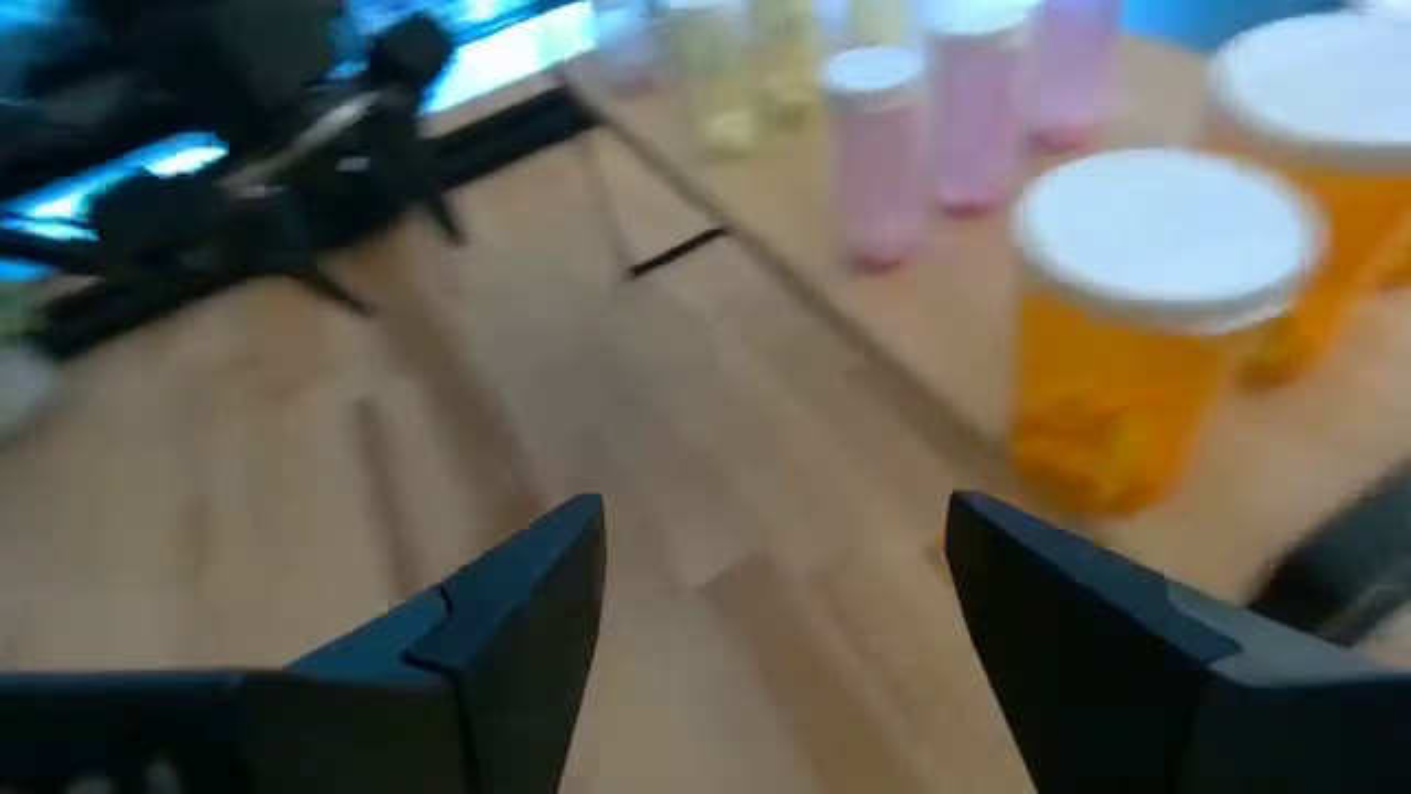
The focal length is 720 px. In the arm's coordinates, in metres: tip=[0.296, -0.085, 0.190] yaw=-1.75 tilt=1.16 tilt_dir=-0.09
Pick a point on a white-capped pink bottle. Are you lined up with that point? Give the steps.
White-capped pink bottle: pixel (977, 36)
Where the gripper would land if lowered straight down: below the image
Error right in the image ≈ 0.063 m
Error up in the image ≈ 0.147 m
Image right, in the arm's axes = (cos(yaw), sin(yaw)) = (cos(-1.75), sin(-1.75)) = (-0.178, -0.984)
Image up, in the arm's axes = (-sin(yaw), cos(yaw)) = (0.984, -0.178)
Move = error right * image right + error up * image up = 0.063 * (-0.178, -0.984) + 0.147 * (0.984, -0.178) = (0.133, -0.088) m
Target = tip + move = (0.296, -0.085) + (0.133, -0.088) = (0.429, -0.173) m
Distance to move = sqrt(0.133^2 + (-0.088)^2) = 0.159 m
Lined up (within 0.02 m)? 0.159 >= 0.02, so no
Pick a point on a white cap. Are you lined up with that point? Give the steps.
White cap: pixel (1169, 234)
Where the gripper would land if lowered straight down: below the image
Error right in the image ≈ 0.068 m
Error up in the image ≈ 0.041 m
Image right, in the arm's axes = (cos(yaw), sin(yaw)) = (cos(-1.75), sin(-1.75)) = (-0.178, -0.984)
Image up, in the arm's axes = (-sin(yaw), cos(yaw)) = (0.984, -0.178)
Move = error right * image right + error up * image up = 0.068 * (-0.178, -0.984) + 0.041 * (0.984, -0.178) = (0.028, -0.074) m
Target = tip + move = (0.296, -0.085) + (0.028, -0.074) = (0.324, -0.159) m
Distance to move = sqrt(0.028^2 + (-0.074)^2) = 0.079 m
Lined up (within 0.02 m)? 0.079 >= 0.02, so no
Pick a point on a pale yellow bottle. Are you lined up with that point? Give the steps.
Pale yellow bottle: pixel (713, 65)
Where the gripper would land if lowered straight down: below the image
Error right in the image ≈ -0.017 m
Error up in the image ≈ 0.218 m
Image right, in the arm's axes = (cos(yaw), sin(yaw)) = (cos(-1.75), sin(-1.75)) = (-0.178, -0.984)
Image up, in the arm's axes = (-sin(yaw), cos(yaw)) = (0.984, -0.178)
Move = error right * image right + error up * image up = -0.017 * (-0.178, -0.984) + 0.218 * (0.984, -0.178) = (0.218, -0.022) m
Target = tip + move = (0.296, -0.085) + (0.218, -0.022) = (0.514, -0.107) m
Distance to move = sqrt(0.218^2 + (-0.022)^2) = 0.219 m
Lined up (within 0.02 m)? 0.219 >= 0.02, so no
